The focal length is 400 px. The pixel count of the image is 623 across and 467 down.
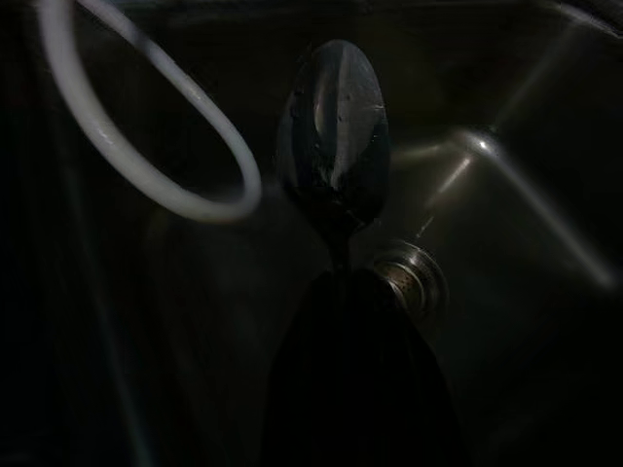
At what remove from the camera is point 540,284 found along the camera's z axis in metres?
0.420

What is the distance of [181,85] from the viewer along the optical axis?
226 millimetres

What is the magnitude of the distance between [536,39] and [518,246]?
219 mm

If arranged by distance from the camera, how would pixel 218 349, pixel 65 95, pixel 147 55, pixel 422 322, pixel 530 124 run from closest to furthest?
pixel 65 95 < pixel 147 55 < pixel 218 349 < pixel 422 322 < pixel 530 124

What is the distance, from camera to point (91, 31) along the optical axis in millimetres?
205

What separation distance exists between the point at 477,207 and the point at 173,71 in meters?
0.366

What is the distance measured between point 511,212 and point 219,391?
0.377 meters

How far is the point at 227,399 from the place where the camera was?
0.286 meters

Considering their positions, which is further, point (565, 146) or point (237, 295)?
point (565, 146)

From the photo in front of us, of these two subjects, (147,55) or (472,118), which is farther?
(472,118)

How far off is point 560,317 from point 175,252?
0.381 meters

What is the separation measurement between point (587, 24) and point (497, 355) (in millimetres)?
336

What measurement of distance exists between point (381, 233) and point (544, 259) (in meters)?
0.191

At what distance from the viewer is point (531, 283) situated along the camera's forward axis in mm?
419

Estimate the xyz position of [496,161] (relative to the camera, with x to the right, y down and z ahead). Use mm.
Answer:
(227, -85, 486)

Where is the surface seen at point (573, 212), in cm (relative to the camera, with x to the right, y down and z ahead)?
(29.6, -2.1, 44.5)

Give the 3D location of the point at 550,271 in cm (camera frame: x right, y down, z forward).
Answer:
(26.0, 4.5, 43.0)

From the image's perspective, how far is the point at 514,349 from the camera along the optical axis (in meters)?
0.375

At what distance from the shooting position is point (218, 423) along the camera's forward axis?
0.898 ft

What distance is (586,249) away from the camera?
43.6cm

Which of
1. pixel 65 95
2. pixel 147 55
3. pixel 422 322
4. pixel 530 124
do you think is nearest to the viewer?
pixel 65 95

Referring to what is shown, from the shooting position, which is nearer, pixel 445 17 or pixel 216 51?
pixel 216 51

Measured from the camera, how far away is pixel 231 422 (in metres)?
0.277
